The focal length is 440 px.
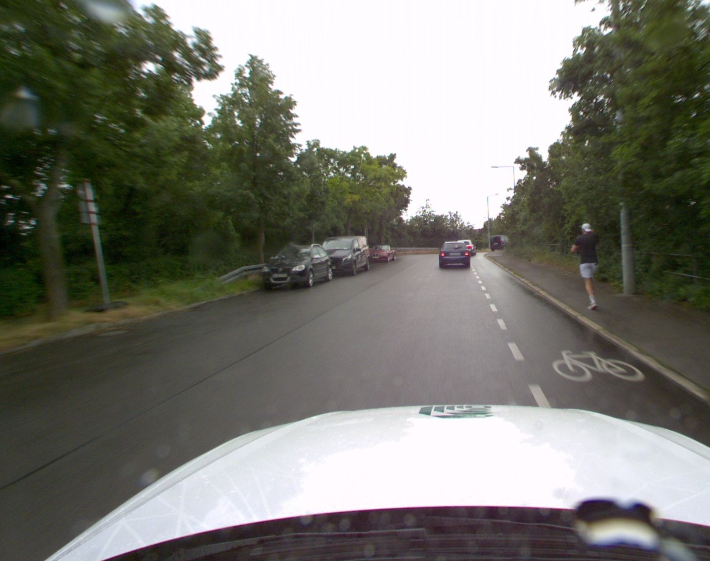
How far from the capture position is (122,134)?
12.4 meters

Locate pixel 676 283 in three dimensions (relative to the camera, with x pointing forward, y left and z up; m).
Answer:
(8.79, -7.24, -0.13)

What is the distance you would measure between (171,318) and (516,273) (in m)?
12.2

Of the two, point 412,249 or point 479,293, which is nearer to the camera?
point 479,293

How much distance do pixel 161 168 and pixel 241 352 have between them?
683 cm

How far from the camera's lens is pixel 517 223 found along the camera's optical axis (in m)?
31.9

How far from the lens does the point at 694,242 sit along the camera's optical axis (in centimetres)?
764

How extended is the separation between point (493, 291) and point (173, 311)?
830 cm

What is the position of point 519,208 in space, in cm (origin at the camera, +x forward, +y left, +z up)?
(2728, -1087, 466)

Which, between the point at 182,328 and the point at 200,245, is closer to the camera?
the point at 182,328

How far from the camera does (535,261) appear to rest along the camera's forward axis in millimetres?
23954

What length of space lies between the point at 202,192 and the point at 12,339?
12.3 metres

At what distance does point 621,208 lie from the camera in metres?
9.84

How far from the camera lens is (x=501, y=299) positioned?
36.3ft

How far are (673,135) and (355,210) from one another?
27213 millimetres

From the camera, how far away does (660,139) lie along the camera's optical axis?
24.2ft

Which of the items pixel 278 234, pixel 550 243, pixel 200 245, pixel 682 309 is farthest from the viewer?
pixel 278 234

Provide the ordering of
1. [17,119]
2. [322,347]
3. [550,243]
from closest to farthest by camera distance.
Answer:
[322,347] → [17,119] → [550,243]

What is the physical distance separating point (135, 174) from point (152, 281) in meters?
6.76

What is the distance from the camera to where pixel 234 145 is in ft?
58.8

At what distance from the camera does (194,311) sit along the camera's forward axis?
483 inches

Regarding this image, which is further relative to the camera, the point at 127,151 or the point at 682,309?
the point at 127,151

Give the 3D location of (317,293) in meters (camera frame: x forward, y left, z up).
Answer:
(14.45, 1.03, -0.37)
